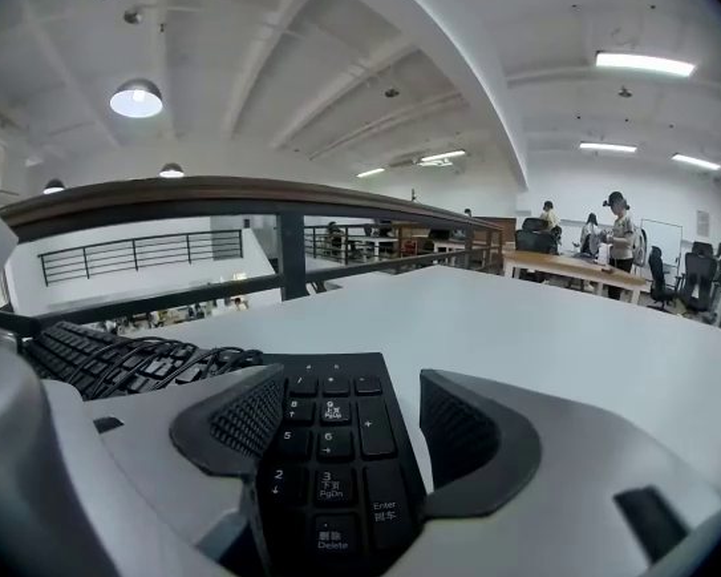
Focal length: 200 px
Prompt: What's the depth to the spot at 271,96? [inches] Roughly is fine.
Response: 97 in

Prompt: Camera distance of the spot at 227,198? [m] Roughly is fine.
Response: 0.31 m

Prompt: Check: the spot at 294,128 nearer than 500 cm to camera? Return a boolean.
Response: True

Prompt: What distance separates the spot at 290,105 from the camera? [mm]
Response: 2805 mm

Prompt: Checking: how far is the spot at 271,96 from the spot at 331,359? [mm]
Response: 4470 mm

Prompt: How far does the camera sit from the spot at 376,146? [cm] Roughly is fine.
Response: 439 cm

